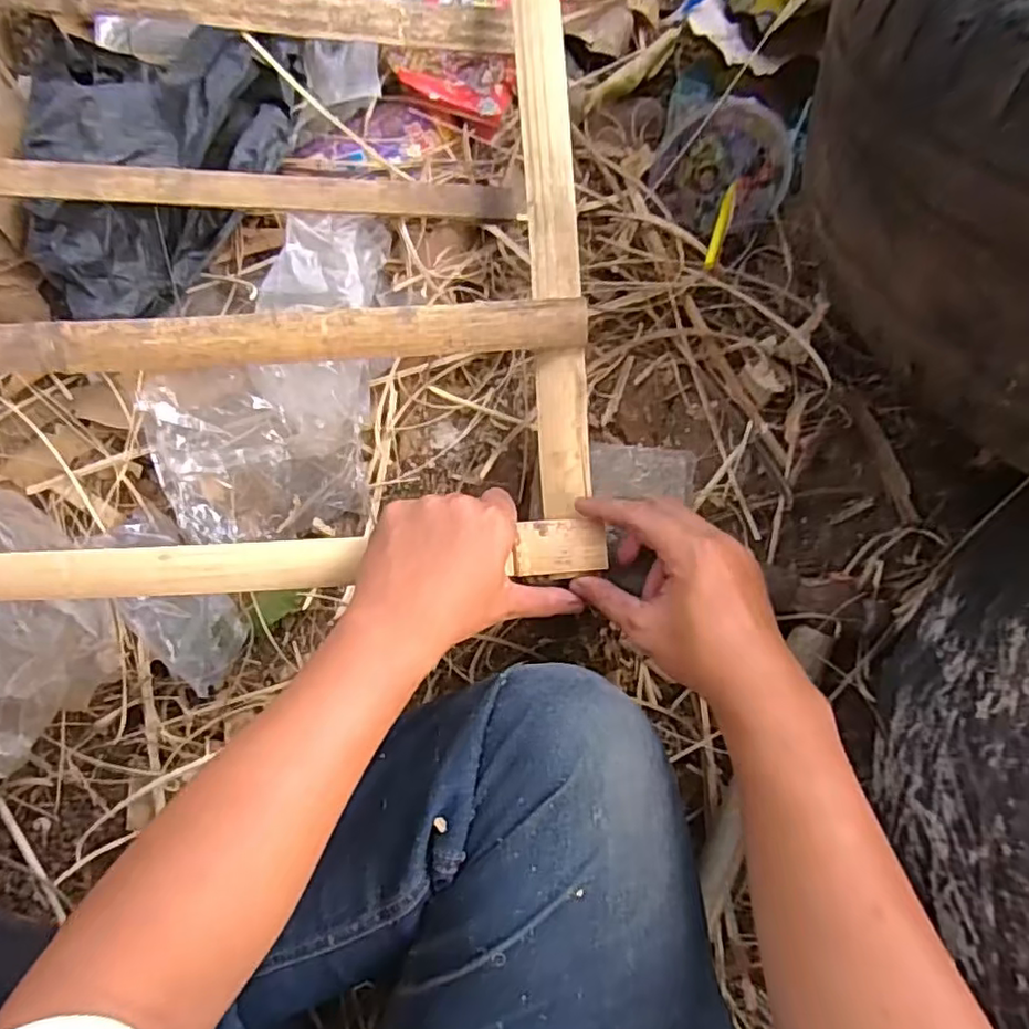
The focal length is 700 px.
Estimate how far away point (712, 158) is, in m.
0.473
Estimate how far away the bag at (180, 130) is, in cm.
51.8
